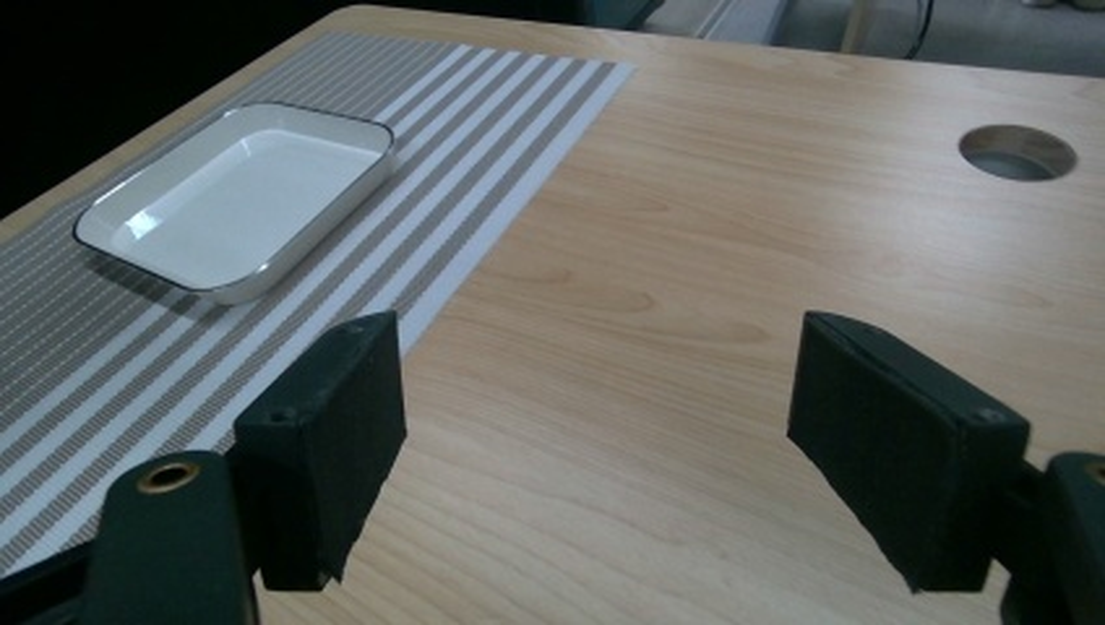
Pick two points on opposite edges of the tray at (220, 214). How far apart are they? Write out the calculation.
True span ≈ 15.3 cm
Opposite edges: (144, 270), (367, 120)
Apparent span = √((367 - 144)² + (270 - 120)²) = 269 px
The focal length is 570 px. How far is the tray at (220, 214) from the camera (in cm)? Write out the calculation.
Depth = focal length · true span / apparent span = 570 · 15.3 / 269 = 32.4 cm
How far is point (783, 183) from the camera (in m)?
0.292
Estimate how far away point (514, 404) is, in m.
0.227
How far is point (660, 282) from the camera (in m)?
0.259
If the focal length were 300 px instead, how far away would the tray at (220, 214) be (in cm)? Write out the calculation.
Depth = focal length · true span / apparent span = 300 · 15.3 / 269 = 17.1 cm
